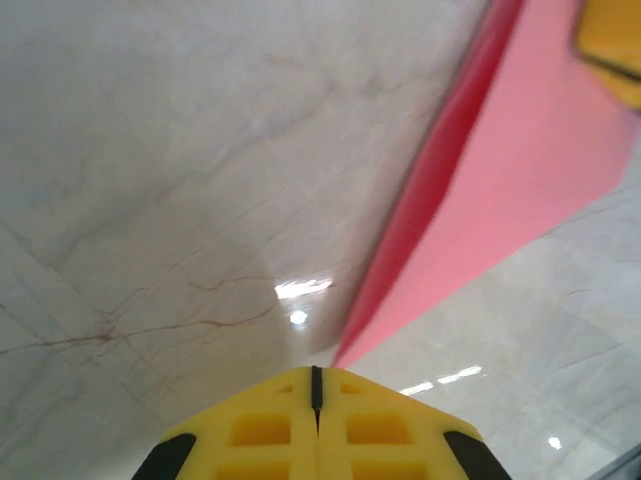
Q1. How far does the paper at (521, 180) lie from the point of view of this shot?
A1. 12.5 cm.

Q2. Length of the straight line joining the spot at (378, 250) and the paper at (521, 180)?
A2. 5.8 cm.

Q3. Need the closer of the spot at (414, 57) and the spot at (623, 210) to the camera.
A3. The spot at (414, 57).

